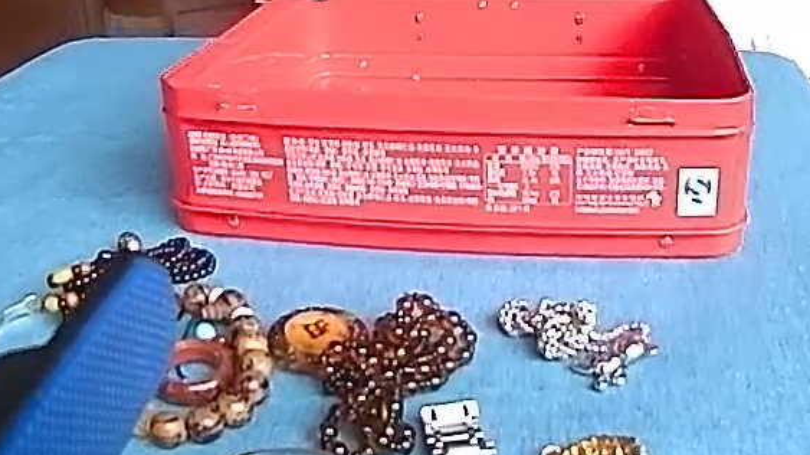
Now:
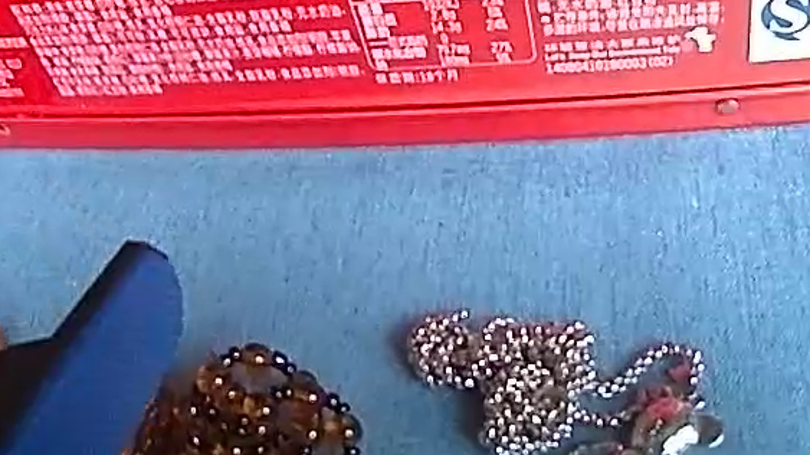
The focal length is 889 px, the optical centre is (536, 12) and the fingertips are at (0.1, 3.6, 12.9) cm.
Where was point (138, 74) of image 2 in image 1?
[349, 190]
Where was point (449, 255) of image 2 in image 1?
[518, 290]
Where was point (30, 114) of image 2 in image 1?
[257, 212]
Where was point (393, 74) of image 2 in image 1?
[495, 205]
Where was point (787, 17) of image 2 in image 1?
[697, 189]
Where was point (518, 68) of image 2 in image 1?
[561, 208]
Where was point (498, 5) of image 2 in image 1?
[557, 169]
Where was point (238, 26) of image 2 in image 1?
[419, 167]
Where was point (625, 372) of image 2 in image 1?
[609, 332]
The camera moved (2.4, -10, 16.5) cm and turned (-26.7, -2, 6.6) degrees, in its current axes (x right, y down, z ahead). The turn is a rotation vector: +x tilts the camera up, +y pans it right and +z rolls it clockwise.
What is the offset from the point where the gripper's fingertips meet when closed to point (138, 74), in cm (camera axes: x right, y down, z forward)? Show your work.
In image 1: (349, 190)
Lens distortion: noticeable, but triangulation still works here
Without the rotation = (349, 190) rotated by (26.7, 2, -6.6) degrees = (377, -212)
Parallax in y = -212 - 74 = -286 px
Pixels from centre = -212 - 12 = -224 px
Depth = (focal length * move down - pixels from centre * move ahead) / parallax = (889 * (-10) - (-224) * 16.5) / (-286) = (-8890 - (-3696)) / (-286) = -5194 / (-286) = 18.2 cm
Right of the camera ~ -8.7 cm
Down from the camera ~ 1.4 cm
Offset = (right, down, depth) - fingertips = (-8.7, 1.4, 18.2) - (0.1, 3.6, 12.9) = (-8.8, -2.2, 5.3) cm
Is that point where the fingertips would close? no
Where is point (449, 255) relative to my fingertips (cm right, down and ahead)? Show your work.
In image 1: (518, 290)
Lens distortion: small
Without the rotation = (518, 290) rotated by (26.7, 2, -6.6) degrees = (557, -135)
Parallax in y = -135 - 255 = -390 px
Pixels from centre = -135 - 12 = -147 px
Depth = (focal length * move down - pixels from centre * move ahead) / parallax = (889 * (-10) - (-147) * 16.5) / (-390) = (-8890 - (-2425.5)) / (-390) = -6464.5 / (-390) = 16.6 cm
Right of the camera ~ -1.7 cm
Down from the camera ~ 4.7 cm
Offset = (right, down, depth) - fingertips = (-1.7, 4.7, 16.6) - (0.1, 3.6, 12.9) = (-1.8, 1.1, 3.7) cm
Is that point where the fingertips would close? no
